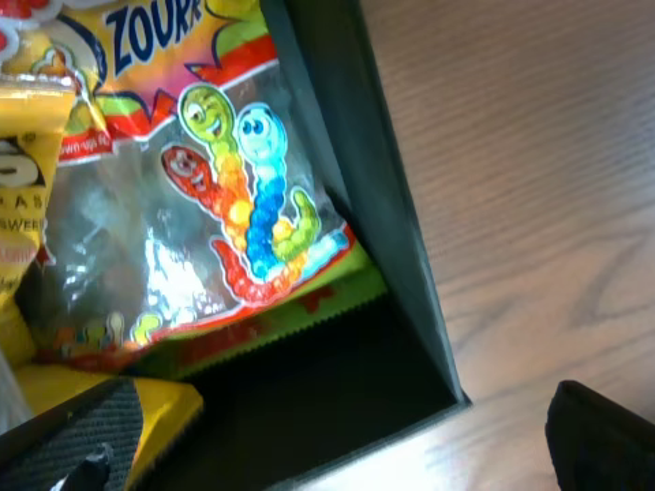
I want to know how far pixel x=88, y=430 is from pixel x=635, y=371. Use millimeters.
317 millimeters
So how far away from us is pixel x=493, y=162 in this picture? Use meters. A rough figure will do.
0.20 meters
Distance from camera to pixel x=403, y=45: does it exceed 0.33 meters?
nope
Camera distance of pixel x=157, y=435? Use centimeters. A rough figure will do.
15 centimeters
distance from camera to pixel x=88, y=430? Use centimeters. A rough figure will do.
8 centimeters
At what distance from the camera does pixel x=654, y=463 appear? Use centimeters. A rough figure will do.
6 centimeters
